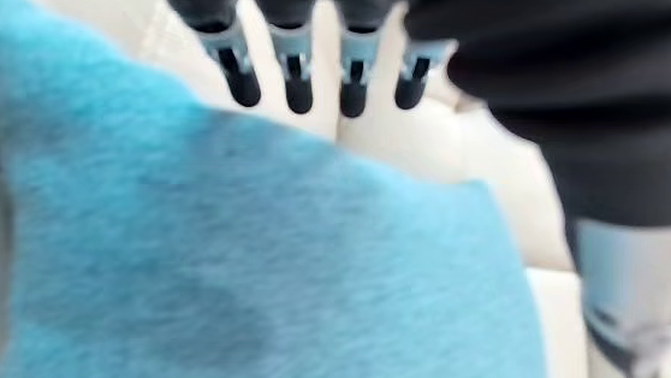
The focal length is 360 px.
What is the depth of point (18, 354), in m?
0.092
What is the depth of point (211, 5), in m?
0.084
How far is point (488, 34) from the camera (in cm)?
6.9
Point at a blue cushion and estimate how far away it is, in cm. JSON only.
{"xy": [236, 285], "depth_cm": 10.5}
